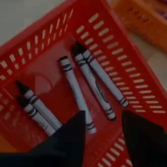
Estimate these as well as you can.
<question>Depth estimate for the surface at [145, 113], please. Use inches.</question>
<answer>7.3</answer>
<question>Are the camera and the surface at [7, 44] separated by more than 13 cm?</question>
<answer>no</answer>
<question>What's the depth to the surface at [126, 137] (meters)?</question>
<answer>0.093</answer>
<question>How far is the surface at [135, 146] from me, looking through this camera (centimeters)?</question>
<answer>8.2</answer>
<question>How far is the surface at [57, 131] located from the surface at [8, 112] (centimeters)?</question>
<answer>9.6</answer>
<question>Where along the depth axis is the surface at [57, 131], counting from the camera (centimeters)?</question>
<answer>7.2</answer>
